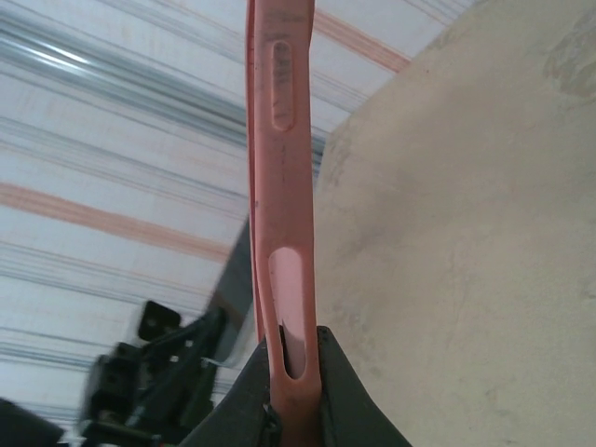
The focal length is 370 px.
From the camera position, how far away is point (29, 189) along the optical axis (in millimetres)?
586

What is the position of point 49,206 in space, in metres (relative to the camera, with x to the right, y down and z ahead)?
(-0.400, -0.024, 0.591)

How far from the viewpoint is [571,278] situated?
8.85 inches

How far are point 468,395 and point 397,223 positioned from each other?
0.644 ft

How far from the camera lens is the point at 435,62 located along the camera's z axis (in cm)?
44.1

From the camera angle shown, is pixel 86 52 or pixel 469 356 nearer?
pixel 469 356

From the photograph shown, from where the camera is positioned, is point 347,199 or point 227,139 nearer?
point 347,199

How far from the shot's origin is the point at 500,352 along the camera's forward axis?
9.98 inches

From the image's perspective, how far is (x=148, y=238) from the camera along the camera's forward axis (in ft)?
2.091

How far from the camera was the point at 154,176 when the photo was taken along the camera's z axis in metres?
0.660

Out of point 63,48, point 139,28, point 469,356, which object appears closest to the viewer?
point 469,356

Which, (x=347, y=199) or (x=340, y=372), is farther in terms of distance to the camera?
(x=347, y=199)

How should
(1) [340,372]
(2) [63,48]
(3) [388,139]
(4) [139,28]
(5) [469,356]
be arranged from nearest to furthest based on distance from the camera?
(1) [340,372] → (5) [469,356] → (3) [388,139] → (4) [139,28] → (2) [63,48]

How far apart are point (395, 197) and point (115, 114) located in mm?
519

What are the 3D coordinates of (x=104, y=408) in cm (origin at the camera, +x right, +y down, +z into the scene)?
(-12.7, 12.5, 24.2)

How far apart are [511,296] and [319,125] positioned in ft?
1.702

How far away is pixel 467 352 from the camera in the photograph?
0.279 metres

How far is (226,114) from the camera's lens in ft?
2.309

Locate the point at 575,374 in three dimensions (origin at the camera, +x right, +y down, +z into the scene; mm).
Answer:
(160, 88, 208)

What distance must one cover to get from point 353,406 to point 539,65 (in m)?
0.340

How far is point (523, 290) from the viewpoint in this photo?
0.252 meters

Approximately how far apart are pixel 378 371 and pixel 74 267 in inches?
19.63

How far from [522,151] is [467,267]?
0.102m
